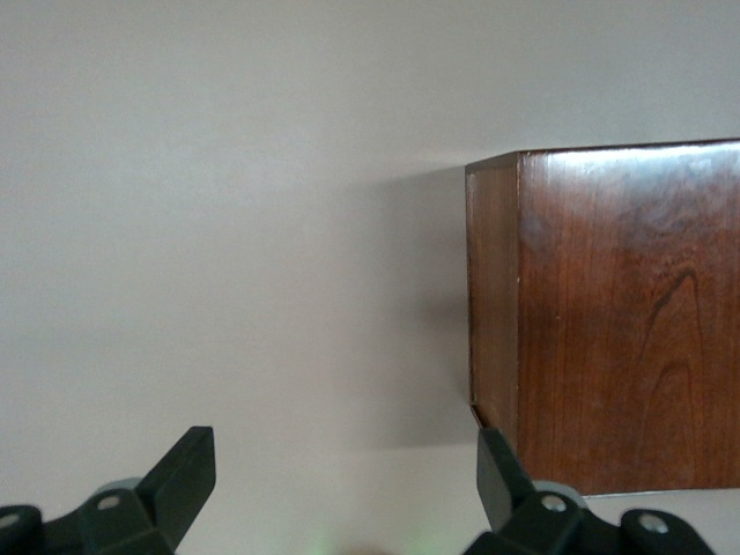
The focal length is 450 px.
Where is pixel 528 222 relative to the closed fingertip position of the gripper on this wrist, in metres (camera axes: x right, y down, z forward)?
(0.148, -0.116, 0.233)

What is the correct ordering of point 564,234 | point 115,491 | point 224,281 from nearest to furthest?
point 115,491, point 564,234, point 224,281

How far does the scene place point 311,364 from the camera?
64.7cm

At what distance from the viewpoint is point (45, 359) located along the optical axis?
640 millimetres

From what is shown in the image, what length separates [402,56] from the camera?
1.865ft

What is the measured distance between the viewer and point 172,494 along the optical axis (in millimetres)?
119

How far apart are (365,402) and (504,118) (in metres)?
0.44

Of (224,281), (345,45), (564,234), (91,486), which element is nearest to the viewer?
(564,234)

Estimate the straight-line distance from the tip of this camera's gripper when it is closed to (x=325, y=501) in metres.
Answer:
0.60

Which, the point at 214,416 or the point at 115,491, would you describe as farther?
the point at 214,416

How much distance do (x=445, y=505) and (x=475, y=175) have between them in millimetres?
502

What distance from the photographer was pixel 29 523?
0.10m

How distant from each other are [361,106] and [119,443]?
0.60 metres

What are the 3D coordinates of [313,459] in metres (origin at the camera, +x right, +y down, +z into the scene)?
(-0.090, 0.268, 0.677)

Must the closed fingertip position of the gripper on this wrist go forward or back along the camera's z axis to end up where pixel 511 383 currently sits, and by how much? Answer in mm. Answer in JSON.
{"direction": "forward", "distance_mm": 285}

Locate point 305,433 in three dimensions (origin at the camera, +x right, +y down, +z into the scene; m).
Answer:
(-0.101, 0.225, 0.668)

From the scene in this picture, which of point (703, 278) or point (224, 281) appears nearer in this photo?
point (703, 278)

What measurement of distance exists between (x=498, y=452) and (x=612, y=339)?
13.54 inches

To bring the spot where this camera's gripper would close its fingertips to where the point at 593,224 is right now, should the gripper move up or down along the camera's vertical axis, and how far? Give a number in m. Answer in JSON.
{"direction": "up", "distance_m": 0.114}

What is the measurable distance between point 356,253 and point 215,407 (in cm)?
31.0

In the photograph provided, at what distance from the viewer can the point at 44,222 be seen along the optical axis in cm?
60.2

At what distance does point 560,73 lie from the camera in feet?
1.88

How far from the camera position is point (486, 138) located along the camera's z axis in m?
0.59

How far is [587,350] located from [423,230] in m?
0.27

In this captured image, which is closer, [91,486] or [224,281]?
[224,281]

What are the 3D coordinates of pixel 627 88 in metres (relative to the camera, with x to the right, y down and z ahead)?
(0.330, -0.253, 0.578)

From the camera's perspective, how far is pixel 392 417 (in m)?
0.67
